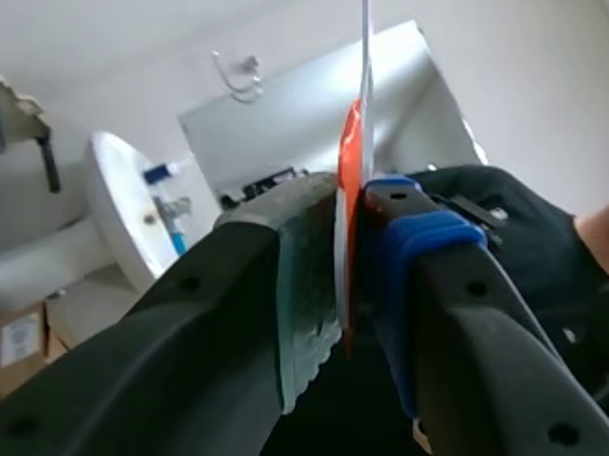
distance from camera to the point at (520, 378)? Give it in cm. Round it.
7 cm.
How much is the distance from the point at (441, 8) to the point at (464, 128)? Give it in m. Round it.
0.41 m.
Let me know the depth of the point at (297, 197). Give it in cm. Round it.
12 cm.
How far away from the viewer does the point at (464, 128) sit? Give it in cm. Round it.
238 cm.
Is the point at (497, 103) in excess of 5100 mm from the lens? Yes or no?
No.
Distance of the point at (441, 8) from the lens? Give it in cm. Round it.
238 cm.
